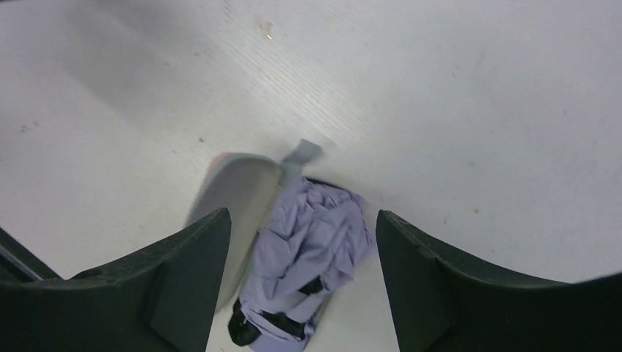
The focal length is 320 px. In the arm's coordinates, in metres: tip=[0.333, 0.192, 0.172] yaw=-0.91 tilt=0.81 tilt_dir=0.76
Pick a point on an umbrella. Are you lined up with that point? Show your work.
Umbrella: at (311, 246)
Spot straight below the gripper: (319, 185)
Gap right in the picture ≈ -0.003 m
Gap up in the picture ≈ -0.047 m
Picture right, in the arm's axes = (cos(yaw), sin(yaw)) = (cos(-0.91), sin(-0.91)) = (0.614, -0.790)
Picture up, in the arm's axes = (-sin(yaw), cos(yaw)) = (0.790, 0.614)
Move = gap right × picture right + gap up × picture up = -0.003 × (0.614, -0.790) + (-0.047) × (0.790, 0.614) = (-0.039, -0.026) m
Target = tip + move = (0.333, 0.192) + (-0.039, -0.026) = (0.294, 0.166) m
Length of the move = √((-0.039)² + (-0.026)²) = 0.047 m
Lined up (within 0.02 m)? 0.047 ≥ 0.02, so no
